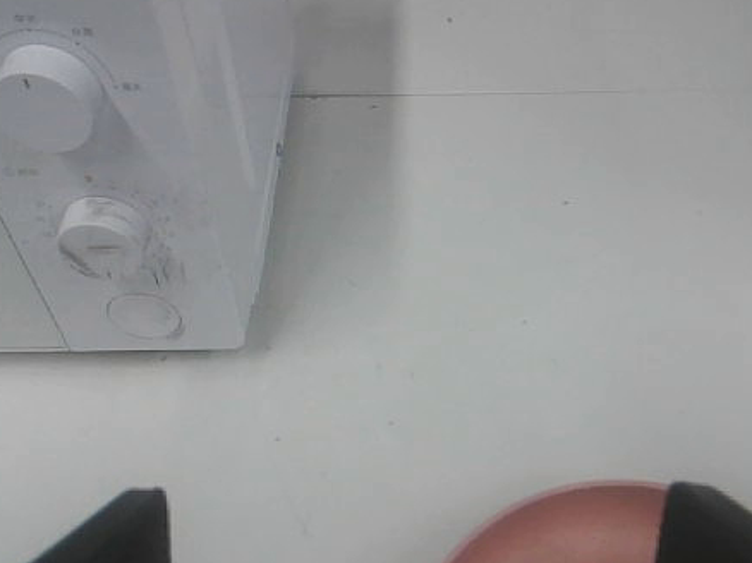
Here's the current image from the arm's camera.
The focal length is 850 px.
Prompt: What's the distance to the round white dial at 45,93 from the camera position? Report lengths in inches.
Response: about 12.3 in

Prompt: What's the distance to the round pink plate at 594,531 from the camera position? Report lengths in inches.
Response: about 15.3 in

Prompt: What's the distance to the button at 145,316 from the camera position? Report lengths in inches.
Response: about 17.1 in

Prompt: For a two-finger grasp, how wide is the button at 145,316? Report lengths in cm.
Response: about 3.6 cm

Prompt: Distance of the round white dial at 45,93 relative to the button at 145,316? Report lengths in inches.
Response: about 5.7 in

